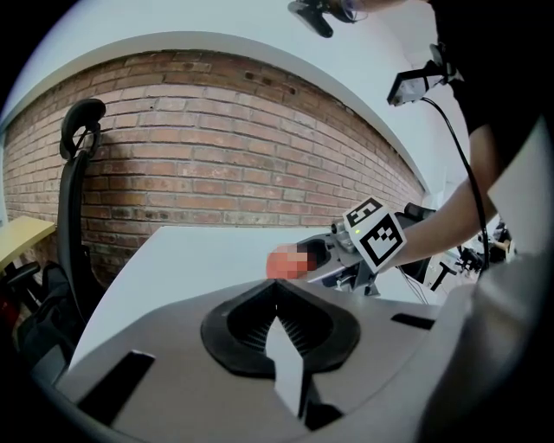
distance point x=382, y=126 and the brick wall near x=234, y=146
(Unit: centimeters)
88.3 centimeters
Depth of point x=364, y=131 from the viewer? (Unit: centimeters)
65.9 centimeters
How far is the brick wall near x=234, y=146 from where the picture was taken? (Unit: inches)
17.6 inches
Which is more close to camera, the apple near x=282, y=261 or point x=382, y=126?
The apple near x=282, y=261
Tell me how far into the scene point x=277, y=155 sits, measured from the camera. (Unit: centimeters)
51.9 centimeters
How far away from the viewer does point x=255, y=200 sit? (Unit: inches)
21.4 inches
